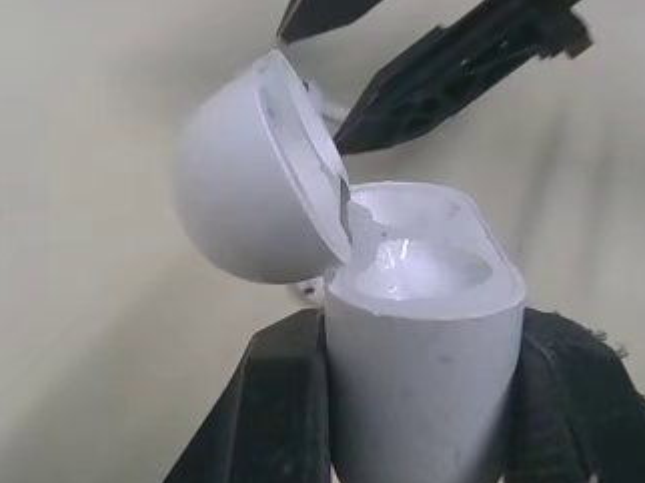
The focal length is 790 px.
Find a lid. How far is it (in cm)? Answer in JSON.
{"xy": [261, 183], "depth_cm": 7.6}
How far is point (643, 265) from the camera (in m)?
0.31
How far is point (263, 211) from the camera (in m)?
0.08
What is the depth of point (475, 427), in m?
0.08
